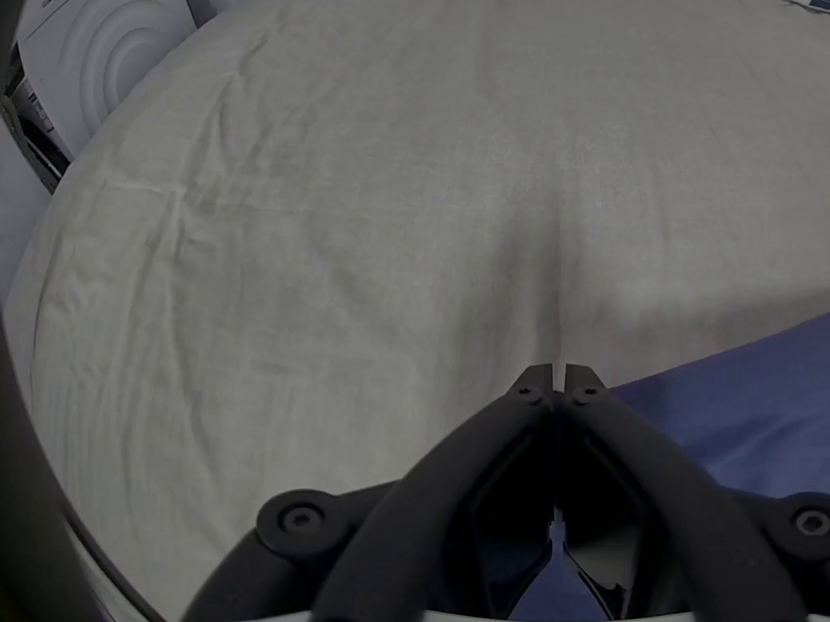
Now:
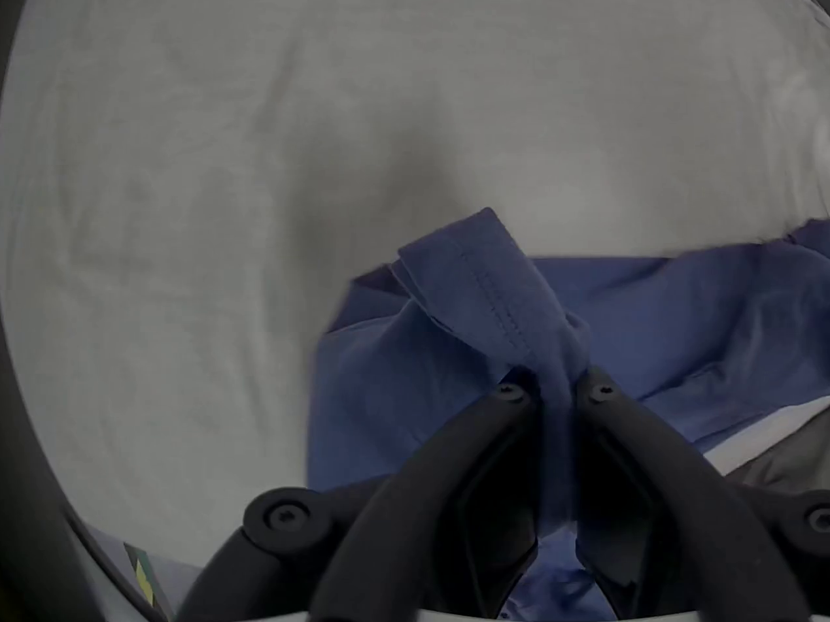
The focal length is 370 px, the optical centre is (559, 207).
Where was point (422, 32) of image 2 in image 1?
[715, 283]
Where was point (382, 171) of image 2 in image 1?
hidden
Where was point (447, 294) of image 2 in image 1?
moved
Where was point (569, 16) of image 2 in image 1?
out of view
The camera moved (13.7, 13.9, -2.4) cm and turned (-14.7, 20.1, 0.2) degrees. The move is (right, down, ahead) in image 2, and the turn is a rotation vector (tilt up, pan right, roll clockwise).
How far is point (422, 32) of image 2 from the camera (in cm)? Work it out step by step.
Same point in image 1: (715, 283)
Lens distortion: too large to triangulate
Depth by eye ~ 28.7 cm
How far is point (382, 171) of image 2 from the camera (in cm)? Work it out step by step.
Same point in image 1: hidden, so can't triangulate
Depth by eye ~ 22.9 cm
